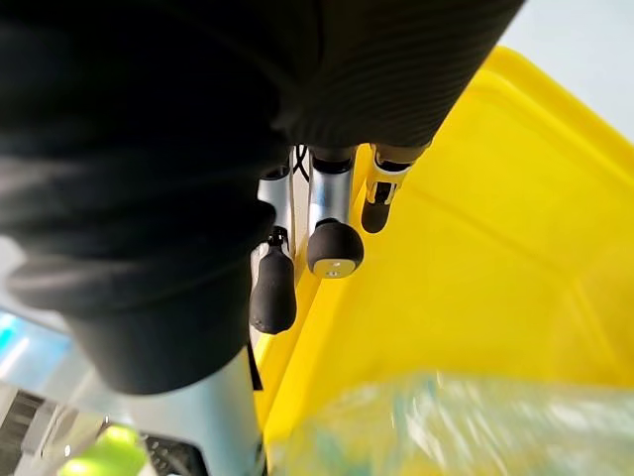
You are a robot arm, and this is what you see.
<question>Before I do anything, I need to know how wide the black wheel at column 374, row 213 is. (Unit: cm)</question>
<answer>1.3 centimetres.</answer>
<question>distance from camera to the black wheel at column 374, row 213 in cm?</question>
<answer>14.6 centimetres.</answer>
